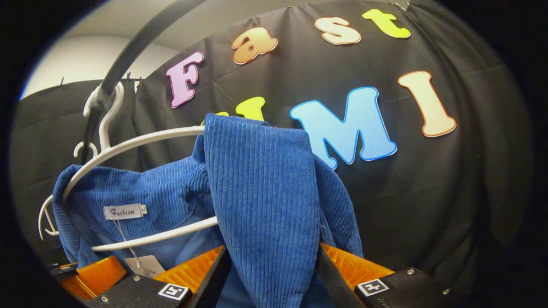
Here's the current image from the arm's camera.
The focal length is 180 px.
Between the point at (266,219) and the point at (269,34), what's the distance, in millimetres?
941 millimetres.

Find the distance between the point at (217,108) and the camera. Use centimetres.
81.1 centimetres.

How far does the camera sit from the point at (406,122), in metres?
0.561 metres.

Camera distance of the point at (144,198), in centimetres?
14.4 centimetres.

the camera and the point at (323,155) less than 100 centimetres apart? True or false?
True.

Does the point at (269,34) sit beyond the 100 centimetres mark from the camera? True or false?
False.

